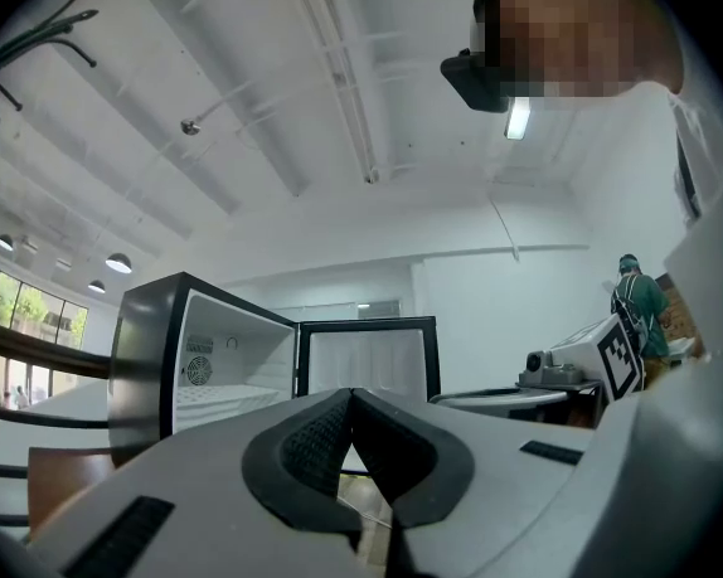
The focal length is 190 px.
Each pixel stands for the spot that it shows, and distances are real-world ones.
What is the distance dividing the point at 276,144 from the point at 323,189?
3.902 ft

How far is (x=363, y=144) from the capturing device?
253.6cm

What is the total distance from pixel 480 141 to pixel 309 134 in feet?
8.74

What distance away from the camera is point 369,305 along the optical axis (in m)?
3.22

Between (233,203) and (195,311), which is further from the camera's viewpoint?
(233,203)

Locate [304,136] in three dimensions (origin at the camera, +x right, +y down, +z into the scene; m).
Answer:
(-0.850, -2.376, 2.443)

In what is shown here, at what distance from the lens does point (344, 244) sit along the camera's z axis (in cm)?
288.7

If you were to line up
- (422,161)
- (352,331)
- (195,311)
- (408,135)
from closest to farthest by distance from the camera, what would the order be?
(195,311), (352,331), (408,135), (422,161)

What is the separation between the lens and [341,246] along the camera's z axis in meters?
2.89

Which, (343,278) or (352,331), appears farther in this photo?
(343,278)

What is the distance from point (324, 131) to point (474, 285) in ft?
10.16

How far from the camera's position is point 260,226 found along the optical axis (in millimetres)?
3447

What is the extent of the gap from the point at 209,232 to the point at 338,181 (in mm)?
3358

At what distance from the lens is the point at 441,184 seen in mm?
2994

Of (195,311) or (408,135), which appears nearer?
(195,311)

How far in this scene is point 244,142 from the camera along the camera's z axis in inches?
89.60

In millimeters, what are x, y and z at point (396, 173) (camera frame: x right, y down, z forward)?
(629, -2065, 3107)

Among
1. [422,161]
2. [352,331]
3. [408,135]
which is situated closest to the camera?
[352,331]

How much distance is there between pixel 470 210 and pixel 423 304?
169.7 cm

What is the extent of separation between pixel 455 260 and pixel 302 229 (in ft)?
8.19

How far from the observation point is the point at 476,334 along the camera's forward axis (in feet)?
7.14

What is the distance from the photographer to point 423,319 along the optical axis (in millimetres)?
702

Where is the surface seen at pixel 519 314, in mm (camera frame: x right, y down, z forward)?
(2099, 308, 2123)
